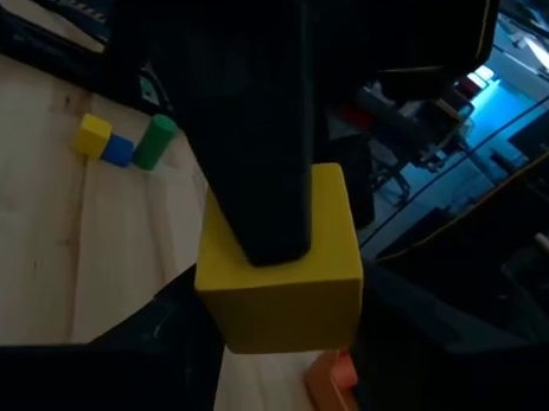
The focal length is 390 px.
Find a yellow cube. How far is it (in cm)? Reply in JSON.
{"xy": [95, 130], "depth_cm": 40.8}
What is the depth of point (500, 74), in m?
3.621
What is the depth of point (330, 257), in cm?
7.2
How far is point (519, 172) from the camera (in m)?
2.758
